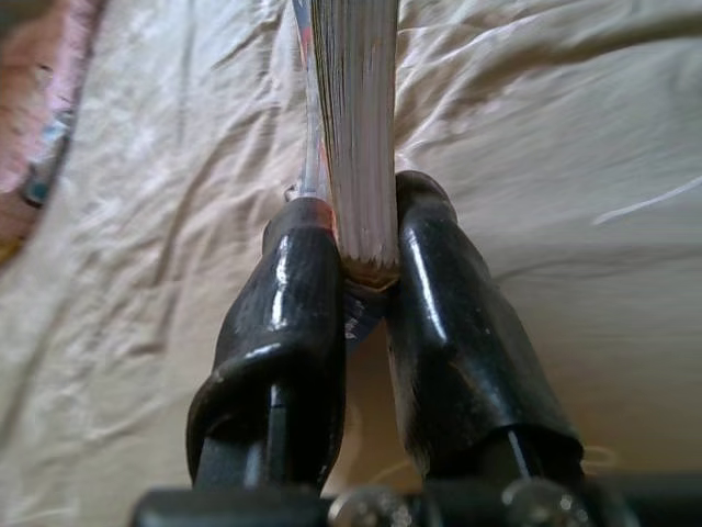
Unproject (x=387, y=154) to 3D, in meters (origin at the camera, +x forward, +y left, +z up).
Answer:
(0.070, -0.007, 0.017)

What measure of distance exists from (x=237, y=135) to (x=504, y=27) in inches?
10.59

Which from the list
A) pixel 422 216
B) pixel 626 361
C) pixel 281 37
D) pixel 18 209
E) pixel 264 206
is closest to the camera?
pixel 422 216

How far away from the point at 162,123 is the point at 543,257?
20.71 inches

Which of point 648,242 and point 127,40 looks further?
point 127,40

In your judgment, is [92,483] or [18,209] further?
[18,209]

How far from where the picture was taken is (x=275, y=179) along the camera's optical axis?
375 mm

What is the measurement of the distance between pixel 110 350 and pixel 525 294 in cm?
42.5

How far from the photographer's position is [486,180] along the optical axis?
0.803ft

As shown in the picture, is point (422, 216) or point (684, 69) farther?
point (684, 69)

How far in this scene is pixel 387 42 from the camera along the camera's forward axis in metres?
0.065

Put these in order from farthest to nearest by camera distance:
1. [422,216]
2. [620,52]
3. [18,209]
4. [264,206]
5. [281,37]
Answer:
[18,209] → [281,37] → [264,206] → [620,52] → [422,216]

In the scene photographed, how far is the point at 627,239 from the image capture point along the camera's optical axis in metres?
0.189

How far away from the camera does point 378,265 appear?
0.235 ft

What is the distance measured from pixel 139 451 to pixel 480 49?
40.8 centimetres

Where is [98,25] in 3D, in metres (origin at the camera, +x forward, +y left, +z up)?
(0.923, 0.525, 0.500)

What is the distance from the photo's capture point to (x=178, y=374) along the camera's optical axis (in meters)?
0.372

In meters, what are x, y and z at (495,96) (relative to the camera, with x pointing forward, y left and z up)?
(0.263, -0.090, 0.100)

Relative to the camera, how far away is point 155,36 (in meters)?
0.708

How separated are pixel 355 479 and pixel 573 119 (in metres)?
0.214

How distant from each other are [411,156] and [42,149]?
76.0 cm

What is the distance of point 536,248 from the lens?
212mm

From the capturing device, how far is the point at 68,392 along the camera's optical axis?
19.18 inches
